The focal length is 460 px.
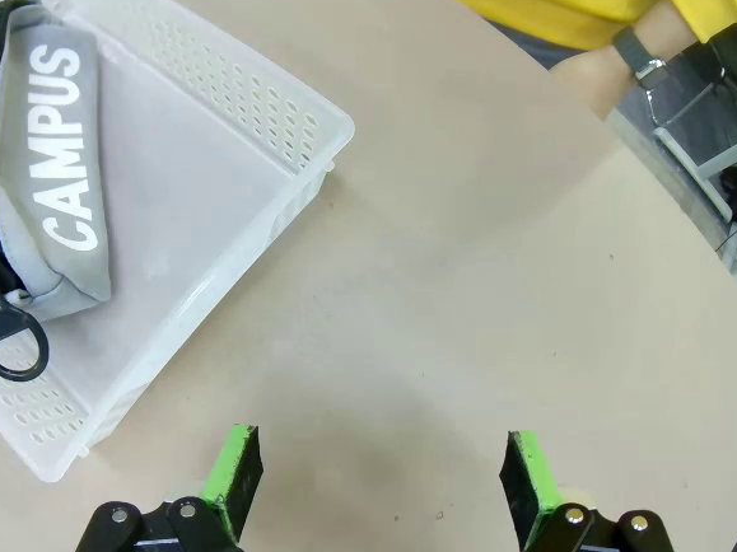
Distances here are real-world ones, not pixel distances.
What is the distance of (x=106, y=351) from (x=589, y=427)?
0.998 ft

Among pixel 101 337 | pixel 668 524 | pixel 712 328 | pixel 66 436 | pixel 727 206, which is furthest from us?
pixel 727 206

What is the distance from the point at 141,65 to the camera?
269mm

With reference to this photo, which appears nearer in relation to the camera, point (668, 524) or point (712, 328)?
point (668, 524)

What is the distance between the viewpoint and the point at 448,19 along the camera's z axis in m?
0.319

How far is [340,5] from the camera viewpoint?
307 millimetres

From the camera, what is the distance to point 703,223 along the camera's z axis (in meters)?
1.277

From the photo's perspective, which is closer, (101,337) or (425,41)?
(101,337)

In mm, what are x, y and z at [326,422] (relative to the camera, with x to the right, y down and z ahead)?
(-23, 81, 244)

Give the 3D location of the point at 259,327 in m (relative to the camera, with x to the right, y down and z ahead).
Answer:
(-0.061, 0.028, 0.250)

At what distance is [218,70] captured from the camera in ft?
0.735

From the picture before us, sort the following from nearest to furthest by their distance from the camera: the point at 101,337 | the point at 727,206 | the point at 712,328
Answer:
the point at 101,337
the point at 712,328
the point at 727,206

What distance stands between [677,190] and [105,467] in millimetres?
1647

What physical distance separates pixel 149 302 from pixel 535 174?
26.0cm

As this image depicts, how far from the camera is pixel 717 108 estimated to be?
139.3 cm

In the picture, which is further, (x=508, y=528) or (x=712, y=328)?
(x=712, y=328)

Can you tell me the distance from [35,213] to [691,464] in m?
0.476

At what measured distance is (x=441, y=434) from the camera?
25.2 centimetres

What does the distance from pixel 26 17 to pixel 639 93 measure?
171.3 centimetres

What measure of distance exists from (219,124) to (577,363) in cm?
27.5

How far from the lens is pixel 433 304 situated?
0.878 feet

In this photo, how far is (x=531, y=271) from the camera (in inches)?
11.12

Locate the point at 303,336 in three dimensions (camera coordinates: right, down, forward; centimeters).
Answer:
(-3.6, 3.3, 25.2)
